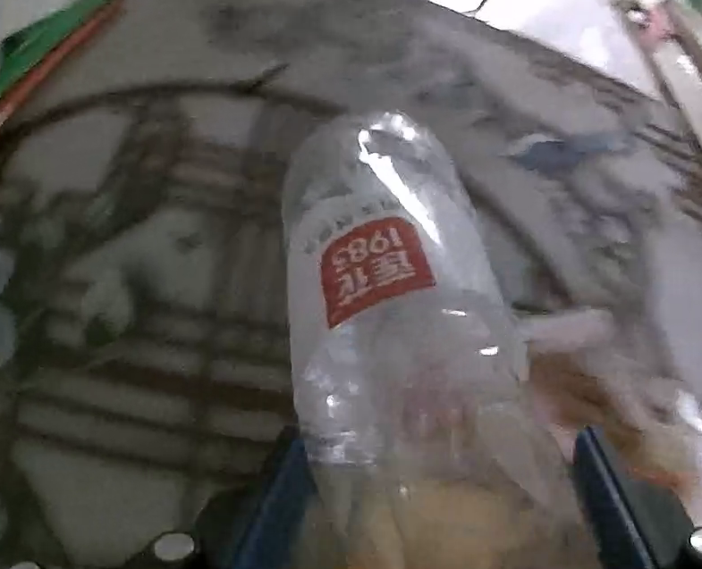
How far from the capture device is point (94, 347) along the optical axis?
234mm

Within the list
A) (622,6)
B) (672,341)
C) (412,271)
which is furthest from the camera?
(622,6)

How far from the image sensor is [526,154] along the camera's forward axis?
41.8cm

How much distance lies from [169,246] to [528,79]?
0.386 m

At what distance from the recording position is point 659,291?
384mm

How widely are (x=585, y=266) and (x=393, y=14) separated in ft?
0.963

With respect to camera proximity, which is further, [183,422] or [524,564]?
[183,422]

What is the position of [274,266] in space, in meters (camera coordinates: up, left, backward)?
(0.009, 0.040, -0.288)

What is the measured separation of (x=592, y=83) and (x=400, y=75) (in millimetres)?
266

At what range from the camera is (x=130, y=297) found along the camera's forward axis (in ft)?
0.830

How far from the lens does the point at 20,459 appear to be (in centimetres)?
19.6

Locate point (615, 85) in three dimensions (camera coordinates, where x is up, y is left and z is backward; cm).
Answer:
(24.1, -30.4, -56.7)

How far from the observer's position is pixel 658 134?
539mm

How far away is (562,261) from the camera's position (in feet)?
1.192

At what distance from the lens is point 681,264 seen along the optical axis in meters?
0.418

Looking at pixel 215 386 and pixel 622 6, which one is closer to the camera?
pixel 215 386

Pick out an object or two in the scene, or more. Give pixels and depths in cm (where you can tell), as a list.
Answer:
- clear plastic bottle [395, 310]
- rug [109, 292]: 25.0 cm

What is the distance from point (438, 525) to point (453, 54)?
1.505 ft
